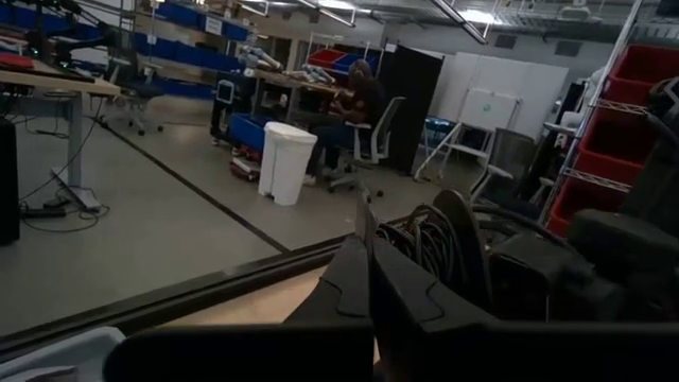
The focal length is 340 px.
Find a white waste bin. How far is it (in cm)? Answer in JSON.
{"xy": [289, 141], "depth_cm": 278.5}
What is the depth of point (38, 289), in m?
1.385
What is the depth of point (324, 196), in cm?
344.0
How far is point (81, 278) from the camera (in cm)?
150.8
